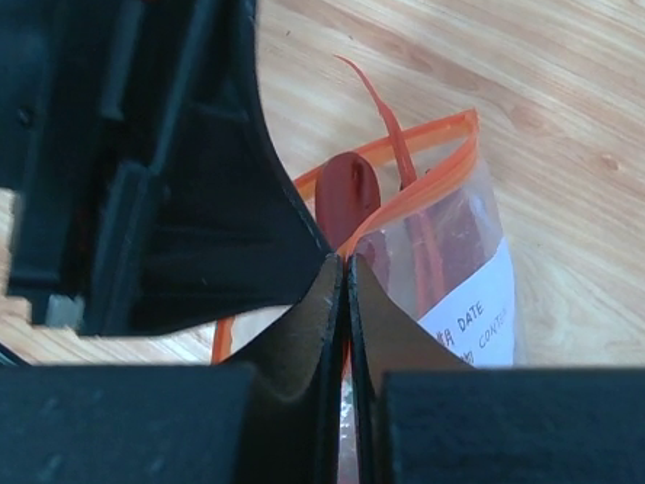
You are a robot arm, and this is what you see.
Q: For the log: distance between the spot at pixel x=84, y=310 and the spot at pixel x=106, y=115, in m? A rough figure will do. Leave out the unit.
A: 0.05
Q: How far apart, point to point, are the spot at pixel x=100, y=298 and the spot at pixel x=39, y=12, in m? A rough figure will do. Leave out the unit.
A: 0.06
Q: Checking: how far is the spot at pixel x=100, y=298 from my camera right now, in m? A rough figure will do. Leave out the unit.
A: 0.13
Q: Less than 0.089 meters between the lens and the spot at pixel x=39, y=12? Reply YES or NO.
A: NO
Q: quick q: the spot at pixel x=299, y=349 under 0.13 meters from the cam? Reply YES or NO.
A: YES
